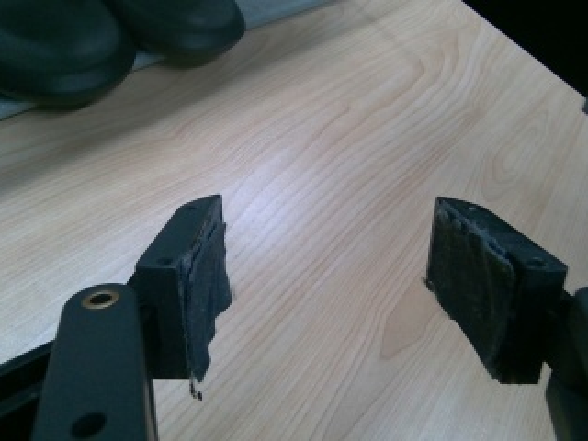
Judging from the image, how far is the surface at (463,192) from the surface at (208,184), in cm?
20.2cm.

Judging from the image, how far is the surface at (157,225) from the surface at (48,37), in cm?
11.1cm.

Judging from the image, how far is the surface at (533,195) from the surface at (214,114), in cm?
27.9cm.

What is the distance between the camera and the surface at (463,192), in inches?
12.5in.

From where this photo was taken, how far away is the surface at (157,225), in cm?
21.1cm.

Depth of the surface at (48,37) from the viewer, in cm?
20.3cm.

